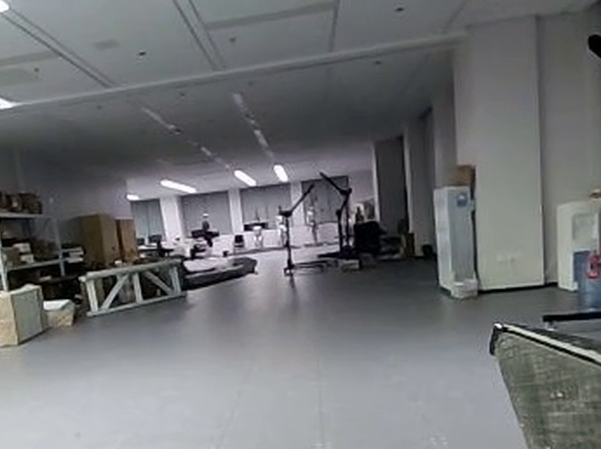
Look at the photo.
Question: How far is the surface at <556, 366> from where the picture was taken in centimeters? Use a full sentence.
Answer: The z-distance from the camera to the surface at <556, 366> is 8.1 centimetres.

Question: How far is the surface at <567, 376> from where the picture was taken in centimeters? Use a full sentence.
Answer: The z-distance from the camera to the surface at <567, 376> is 7.8 centimetres.

Question: How far is the surface at <533, 373> from where the picture was taken in centimeters? Use a full sentence.
Answer: The z-distance from the camera to the surface at <533, 373> is 8.6 centimetres.

Question: How far is the surface at <598, 383> from where the picture was taken in centimeters? Use a full sentence.
Answer: The z-distance from the camera to the surface at <598, 383> is 7.2 centimetres.

Question: How far is the surface at <518, 336> from where the picture was taken in centimeters? Use a full sentence.
Answer: The z-distance from the camera to the surface at <518, 336> is 9.2 centimetres.

Question: Kindly provide the distance between the surface at <567, 376> and the surface at <598, 383>. Report lengths in centimeters. Use a full sentence.
Answer: The estimated distance from the surface at <598, 383> to the surface at <567, 376> is 0.7 centimetres.

